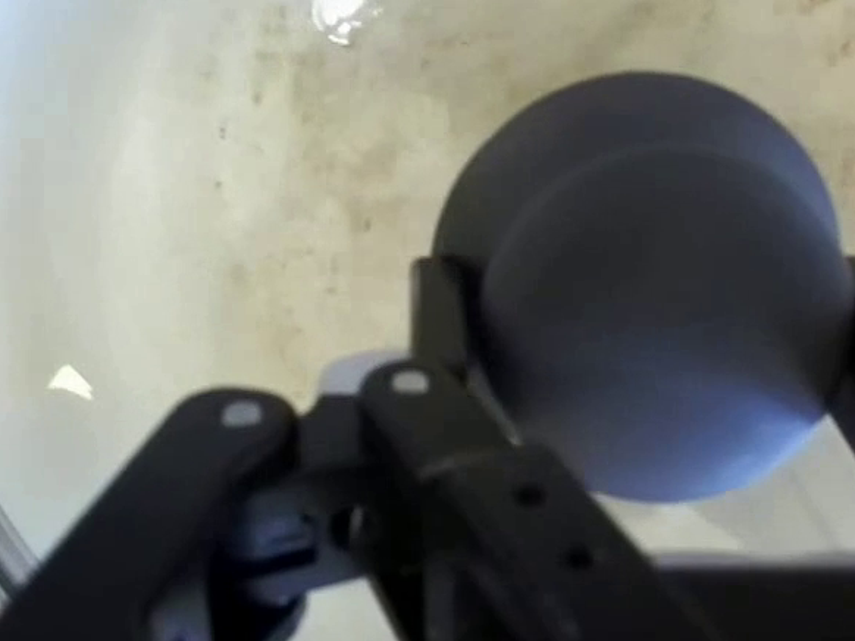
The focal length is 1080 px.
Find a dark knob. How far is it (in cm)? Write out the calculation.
Pixel: (650, 281)
Opposite edges: (511, 119), (799, 440)
Span in the image = sqrt((799 - 511)**2 + (440 - 119)**2) = 431 px
True span ~ 6.4 cm
Depth = focal length * true span / span in the image = 1080 * 6.4 / 431 = 16.0 cm
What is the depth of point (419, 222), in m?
0.27
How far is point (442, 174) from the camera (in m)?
0.27
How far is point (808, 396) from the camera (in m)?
0.15
